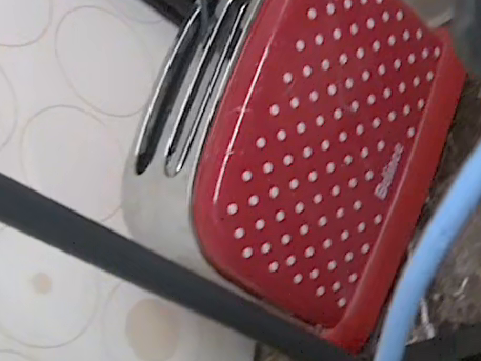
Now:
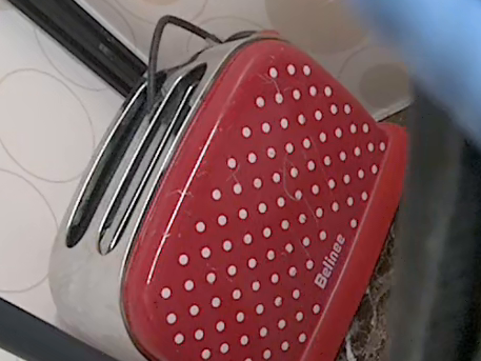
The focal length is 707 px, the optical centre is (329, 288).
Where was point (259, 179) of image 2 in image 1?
[315, 92]
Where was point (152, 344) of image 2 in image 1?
[222, 259]
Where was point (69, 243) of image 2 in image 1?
[138, 170]
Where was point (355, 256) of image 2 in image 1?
[413, 165]
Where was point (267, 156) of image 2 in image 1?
[322, 68]
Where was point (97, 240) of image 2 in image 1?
[164, 165]
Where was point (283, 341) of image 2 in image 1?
[347, 252]
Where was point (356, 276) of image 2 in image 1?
[415, 185]
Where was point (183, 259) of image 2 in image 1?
[246, 175]
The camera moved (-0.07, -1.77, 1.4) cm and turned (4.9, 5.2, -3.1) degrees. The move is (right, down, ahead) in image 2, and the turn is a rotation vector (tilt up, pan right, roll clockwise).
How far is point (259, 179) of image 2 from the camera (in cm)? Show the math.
Same point in image 1: (315, 92)
Lens distortion: small, but non-square pixels can throw off triangulation
Depth ≈ 50.6 cm
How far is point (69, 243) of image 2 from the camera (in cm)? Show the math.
Same point in image 1: (138, 170)
Lens distortion: small, but non-square pixels can throw off triangulation
Depth ≈ 54.2 cm
